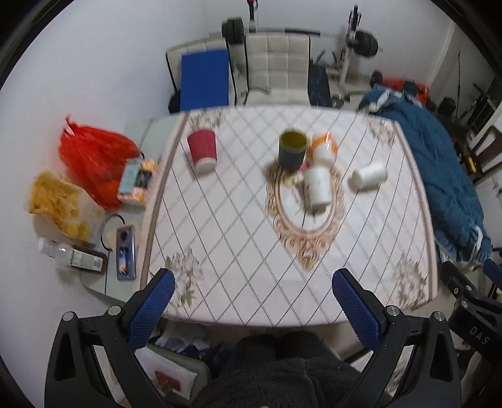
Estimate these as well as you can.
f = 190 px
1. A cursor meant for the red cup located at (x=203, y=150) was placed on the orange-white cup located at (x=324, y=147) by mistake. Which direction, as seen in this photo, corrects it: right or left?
left
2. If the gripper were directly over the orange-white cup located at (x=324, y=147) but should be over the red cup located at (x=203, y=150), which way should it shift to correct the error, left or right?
left
